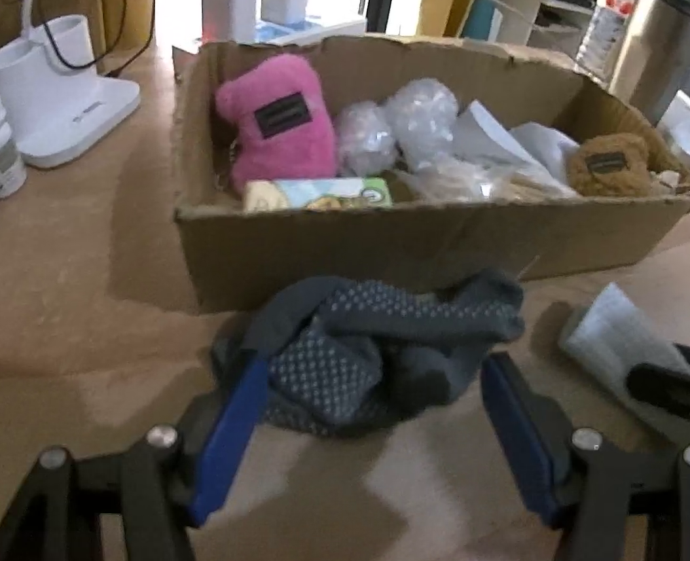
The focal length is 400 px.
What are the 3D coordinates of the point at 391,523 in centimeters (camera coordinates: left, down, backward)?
(-1.5, 8.4, -12.0)

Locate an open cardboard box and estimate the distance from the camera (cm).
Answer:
(426, 248), 13.6 cm

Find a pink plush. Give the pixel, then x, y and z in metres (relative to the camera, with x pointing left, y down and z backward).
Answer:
(275, 124), at (0.032, -0.071, -0.173)

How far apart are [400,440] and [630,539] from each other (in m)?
0.115

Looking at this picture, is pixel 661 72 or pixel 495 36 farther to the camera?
pixel 495 36

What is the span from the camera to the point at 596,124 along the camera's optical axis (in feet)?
0.744

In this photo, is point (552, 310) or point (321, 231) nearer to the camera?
point (321, 231)

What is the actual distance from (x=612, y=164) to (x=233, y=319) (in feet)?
0.696

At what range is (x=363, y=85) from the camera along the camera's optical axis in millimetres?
205

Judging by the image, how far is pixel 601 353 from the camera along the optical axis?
14.8cm

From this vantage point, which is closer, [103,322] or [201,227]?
[201,227]

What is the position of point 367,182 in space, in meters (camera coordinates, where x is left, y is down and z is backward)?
(-0.010, -0.044, -0.175)

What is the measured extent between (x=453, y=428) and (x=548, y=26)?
143.0 cm

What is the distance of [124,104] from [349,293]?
22.6 cm

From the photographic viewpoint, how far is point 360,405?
0.437ft

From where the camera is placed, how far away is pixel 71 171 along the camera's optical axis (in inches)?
8.02

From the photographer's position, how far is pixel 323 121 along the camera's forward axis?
0.589 feet

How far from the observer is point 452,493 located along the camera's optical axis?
0.127m

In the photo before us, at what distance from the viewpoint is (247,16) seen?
0.791 ft

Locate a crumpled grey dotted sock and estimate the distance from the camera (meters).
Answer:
(367,353), 0.129 meters

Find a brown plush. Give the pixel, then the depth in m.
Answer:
(609, 166), 0.183 m
